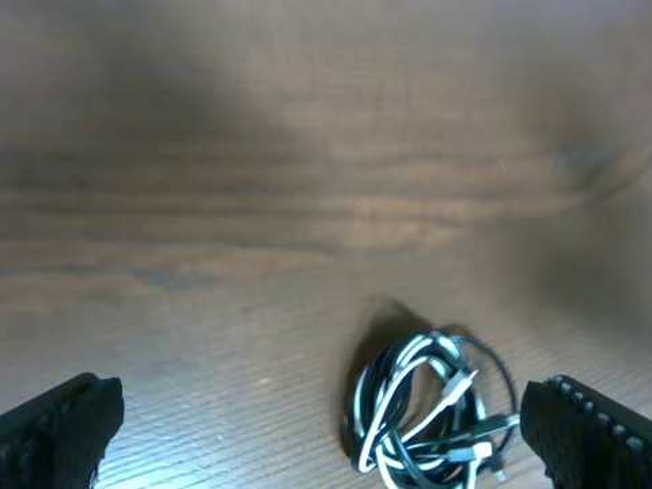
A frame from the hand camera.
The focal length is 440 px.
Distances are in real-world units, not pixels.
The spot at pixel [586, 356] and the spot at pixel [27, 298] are 36.6 cm apart.
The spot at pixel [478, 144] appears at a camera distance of 31.9 cm.
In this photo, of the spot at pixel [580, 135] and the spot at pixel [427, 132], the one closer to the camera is the spot at pixel [427, 132].
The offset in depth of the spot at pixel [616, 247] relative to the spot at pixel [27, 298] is 19.8 cm.
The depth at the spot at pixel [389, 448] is 22.6 cm.
